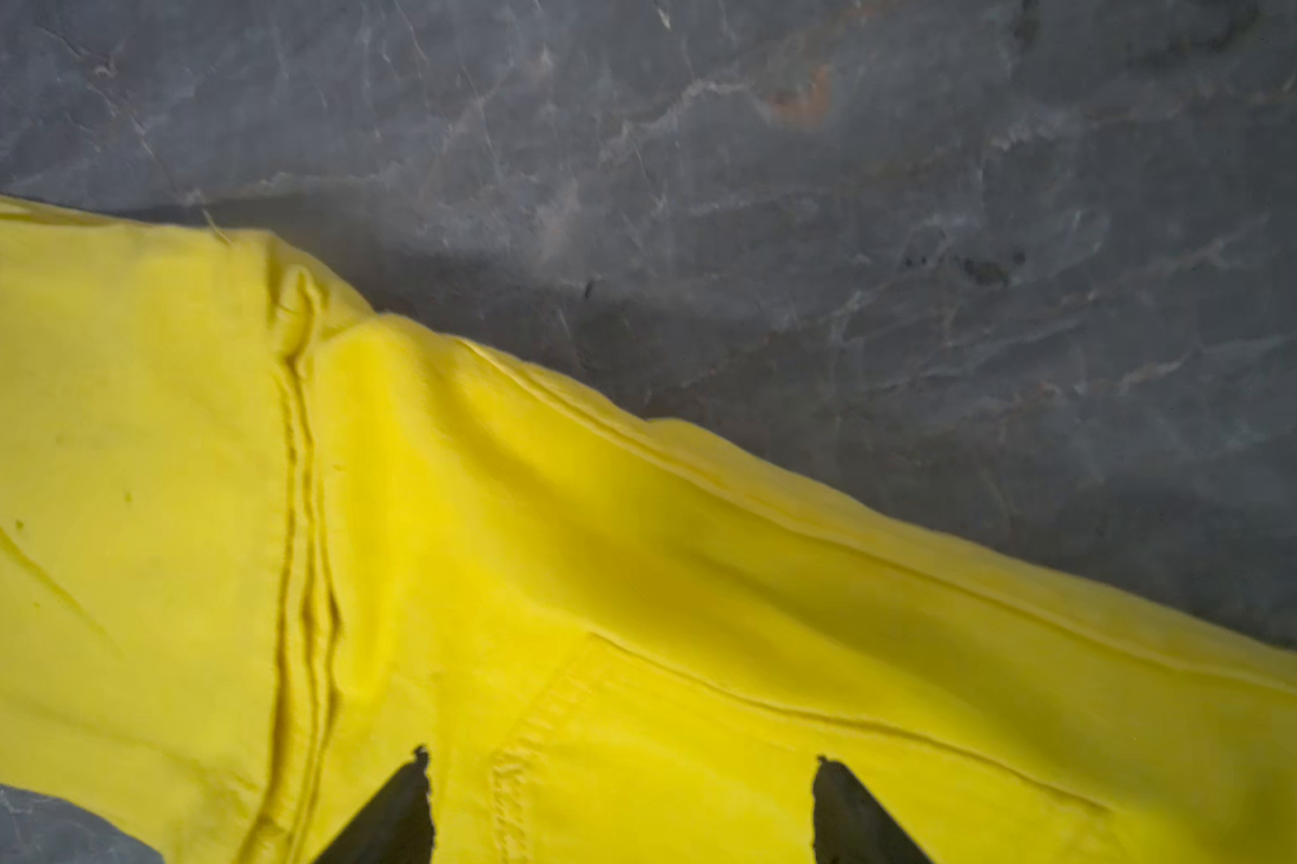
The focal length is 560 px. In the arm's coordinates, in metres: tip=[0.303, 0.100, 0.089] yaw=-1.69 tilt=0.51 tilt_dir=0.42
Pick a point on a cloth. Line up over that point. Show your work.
Cloth: at (228, 538)
Spot straight below the gripper: (677, 670)
Offset right in the picture ≈ -0.164 m
Offset up in the picture ≈ 0.028 m
Picture right, in the arm's axes = (cos(yaw), sin(yaw)) = (cos(-1.69), sin(-1.69)) = (-0.119, -0.993)
Picture up, in the arm's axes = (-sin(yaw), cos(yaw)) = (0.993, -0.119)
Move = offset right × picture right + offset up × picture up = -0.164 × (-0.119, -0.993) + 0.028 × (0.993, -0.119) = (0.047, 0.160) m
Target = tip + move = (0.303, 0.100) + (0.047, 0.160) = (0.350, 0.260) m
Distance to move = √(0.047² + 0.160²) = 0.167 m
Lined up to begin with (within 0.02 m)? 0.167 ≥ 0.02, so no
